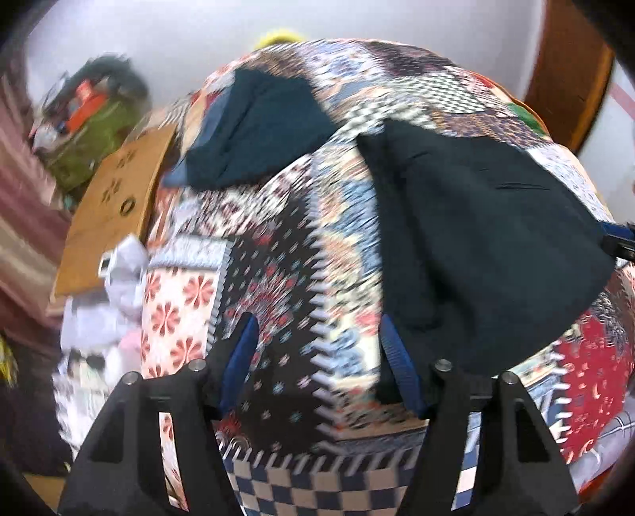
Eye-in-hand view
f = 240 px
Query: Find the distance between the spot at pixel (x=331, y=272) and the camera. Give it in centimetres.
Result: 16.2
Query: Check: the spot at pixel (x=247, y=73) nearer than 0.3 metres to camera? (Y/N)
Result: N
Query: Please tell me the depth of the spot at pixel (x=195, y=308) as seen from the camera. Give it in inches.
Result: 9.5
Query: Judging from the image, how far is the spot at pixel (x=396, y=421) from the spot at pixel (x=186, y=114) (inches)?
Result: 31.2
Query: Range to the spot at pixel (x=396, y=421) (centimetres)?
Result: 9.5
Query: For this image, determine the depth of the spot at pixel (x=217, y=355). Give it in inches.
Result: 3.2
